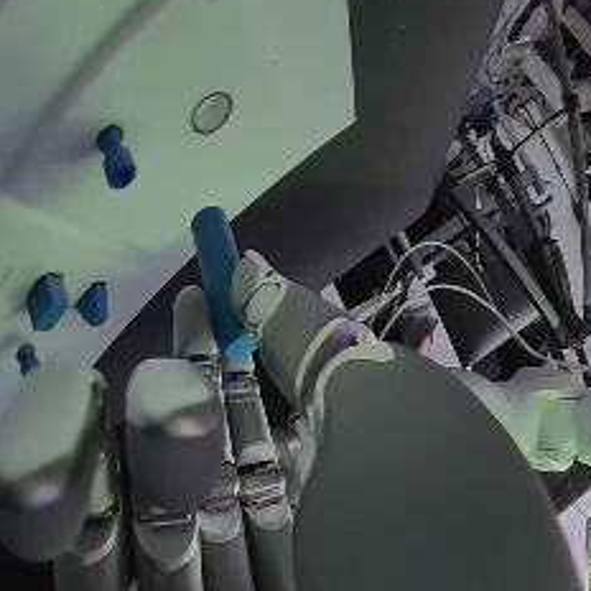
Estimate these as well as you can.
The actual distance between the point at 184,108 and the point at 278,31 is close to 5.3 cm.
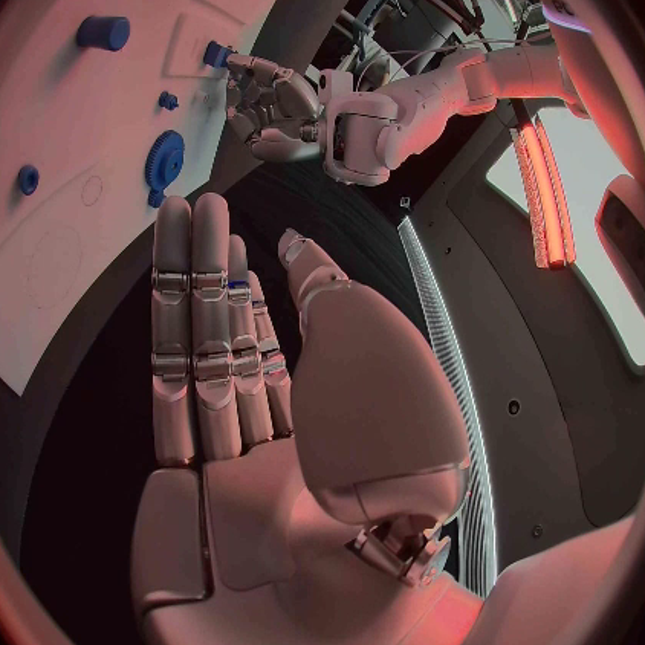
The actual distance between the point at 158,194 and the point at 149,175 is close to 2.6 cm.
